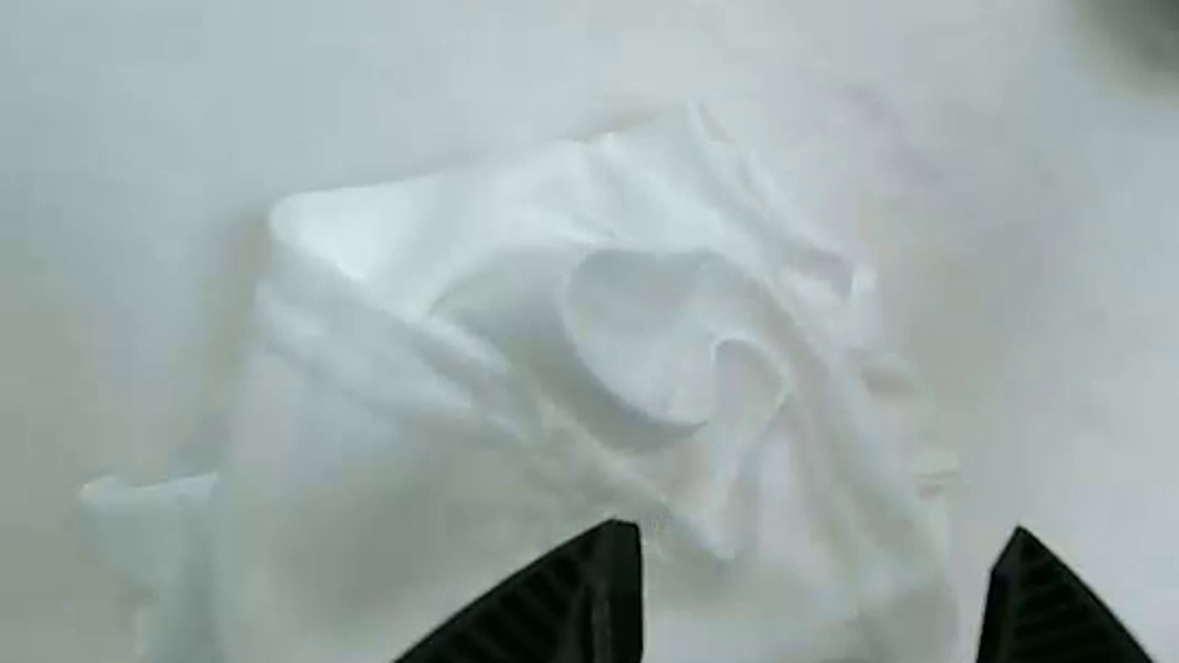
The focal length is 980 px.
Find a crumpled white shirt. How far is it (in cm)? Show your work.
Location: (541, 459)
Opposite edges: (136, 648), (910, 367)
Span in the image = sqrt((910 - 136)^2 + (648 - 367)^2) = 823 px
Actual span ≈ 20.3 cm
Depth = focal length * actual span / span in the image = 980 * 20.3 / 823 = 24.2 cm
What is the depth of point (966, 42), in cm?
20.4
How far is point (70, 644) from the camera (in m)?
0.25
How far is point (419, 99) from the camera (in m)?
0.21
